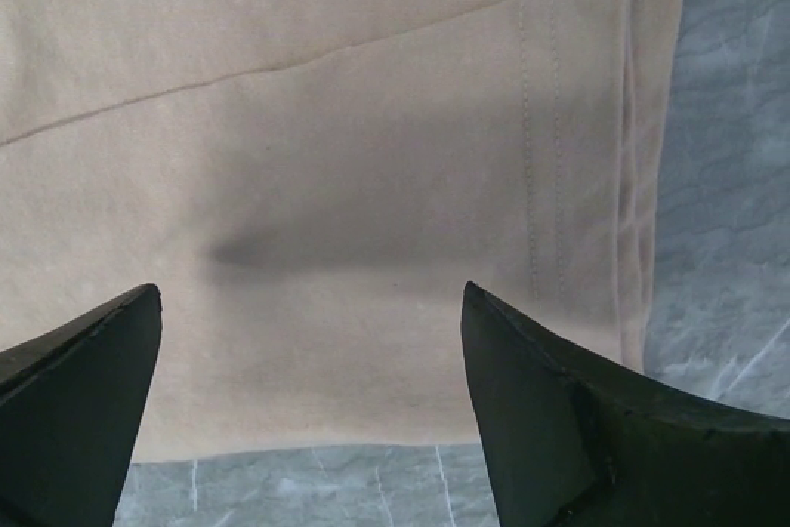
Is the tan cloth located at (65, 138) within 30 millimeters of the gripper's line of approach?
Nope
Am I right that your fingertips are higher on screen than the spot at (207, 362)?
Yep
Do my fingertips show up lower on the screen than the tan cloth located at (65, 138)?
Yep
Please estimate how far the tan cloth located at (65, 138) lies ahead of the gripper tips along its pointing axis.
3.9 centimeters
